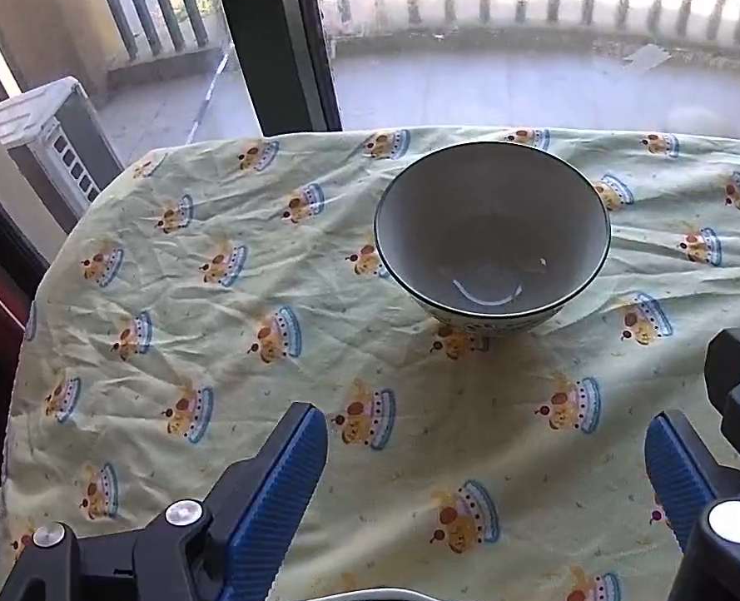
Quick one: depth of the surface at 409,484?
approximately 265 mm
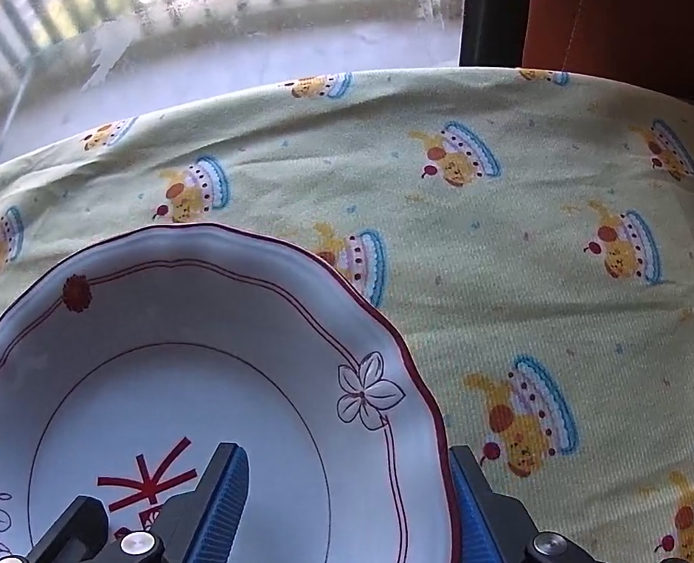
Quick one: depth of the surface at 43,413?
approximately 132 mm
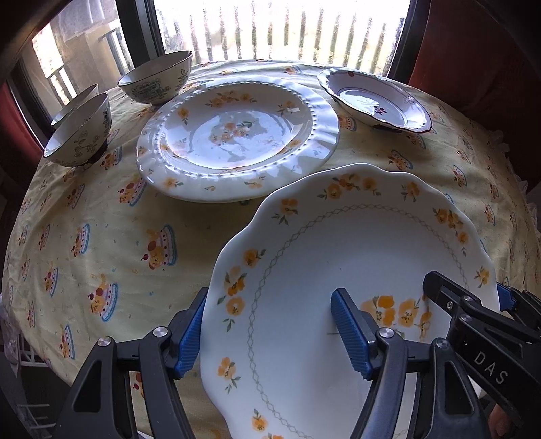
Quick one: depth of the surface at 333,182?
approximately 127 mm
